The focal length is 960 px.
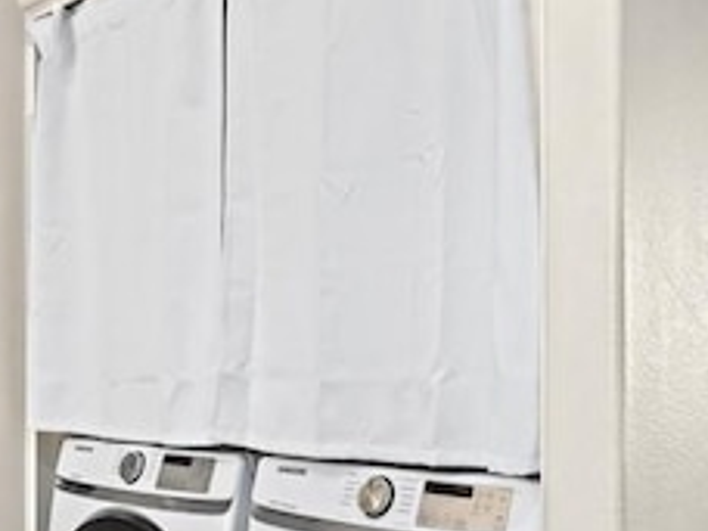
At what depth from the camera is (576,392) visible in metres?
1.32

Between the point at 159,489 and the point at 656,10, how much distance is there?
134 centimetres

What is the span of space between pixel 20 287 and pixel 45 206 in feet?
0.72

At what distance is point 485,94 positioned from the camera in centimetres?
151

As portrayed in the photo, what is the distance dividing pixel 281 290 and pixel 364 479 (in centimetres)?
41

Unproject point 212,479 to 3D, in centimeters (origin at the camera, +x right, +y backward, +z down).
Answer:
(-28, -190, 43)

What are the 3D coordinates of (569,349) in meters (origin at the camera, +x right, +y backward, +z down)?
(0.31, -1.33, 0.12)

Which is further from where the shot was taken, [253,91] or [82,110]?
[82,110]

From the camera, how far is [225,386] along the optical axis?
193cm

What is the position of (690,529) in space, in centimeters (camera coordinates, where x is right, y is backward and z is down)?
(53, -142, 41)

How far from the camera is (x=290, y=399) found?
1763mm

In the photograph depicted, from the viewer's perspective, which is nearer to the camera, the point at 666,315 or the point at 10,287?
the point at 666,315

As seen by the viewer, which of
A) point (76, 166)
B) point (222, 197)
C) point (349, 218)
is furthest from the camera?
point (76, 166)

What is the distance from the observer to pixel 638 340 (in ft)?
4.35

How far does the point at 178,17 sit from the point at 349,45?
1.81ft

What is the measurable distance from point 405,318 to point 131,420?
0.85 m

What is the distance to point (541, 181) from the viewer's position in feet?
4.62

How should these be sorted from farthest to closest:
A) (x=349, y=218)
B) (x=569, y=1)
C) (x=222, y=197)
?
(x=222, y=197) > (x=349, y=218) > (x=569, y=1)

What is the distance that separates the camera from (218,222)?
6.55ft

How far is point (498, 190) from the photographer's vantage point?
1.48 meters

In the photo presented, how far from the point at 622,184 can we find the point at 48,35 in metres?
1.67

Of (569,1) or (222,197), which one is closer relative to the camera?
(569,1)

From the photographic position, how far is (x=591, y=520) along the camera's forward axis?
50.5 inches
